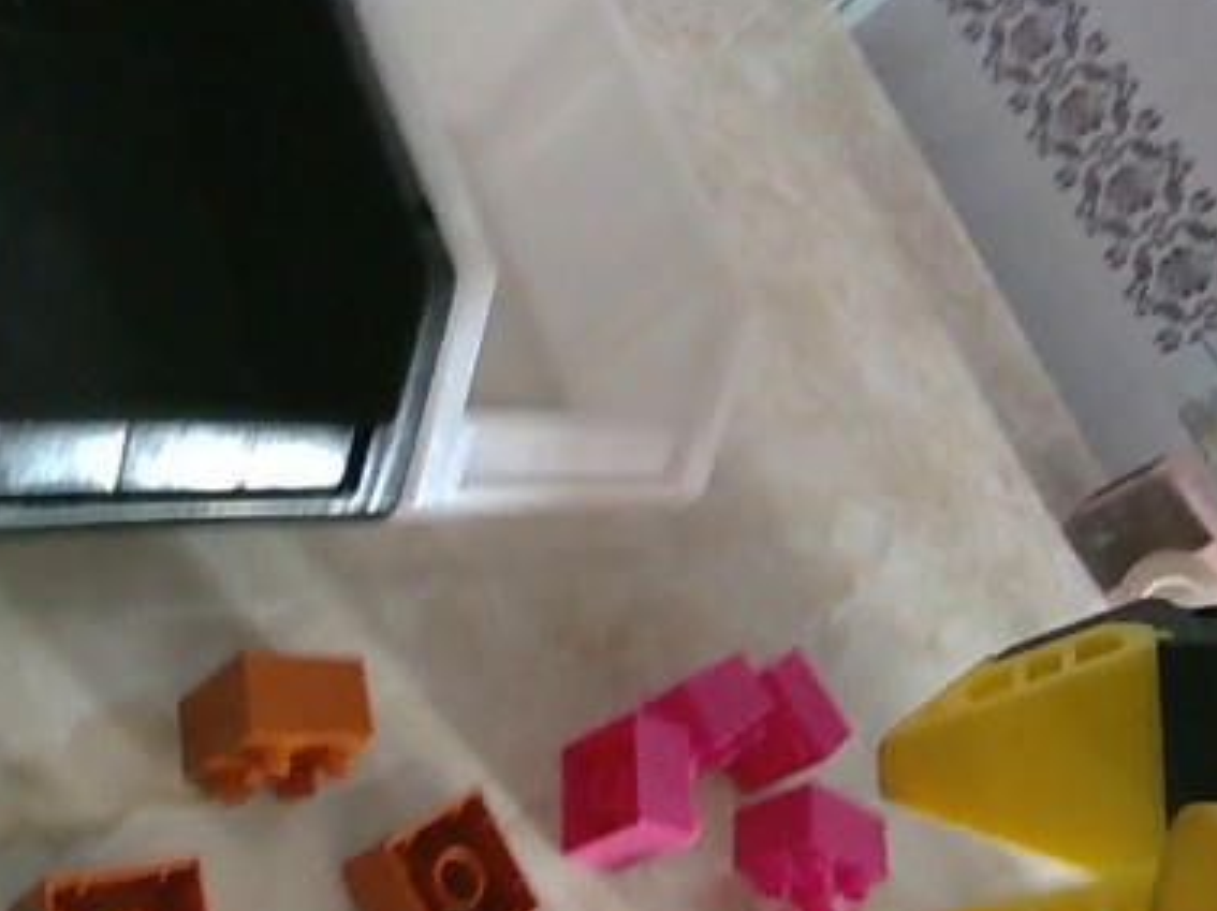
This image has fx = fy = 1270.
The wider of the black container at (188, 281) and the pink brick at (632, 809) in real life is the black container.
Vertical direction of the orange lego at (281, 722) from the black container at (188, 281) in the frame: down
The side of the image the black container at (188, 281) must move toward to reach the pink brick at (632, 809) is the right.
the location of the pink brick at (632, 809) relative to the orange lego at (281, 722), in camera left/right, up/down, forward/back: 3.1 inches to the right, 1.4 inches down and 2.1 inches forward
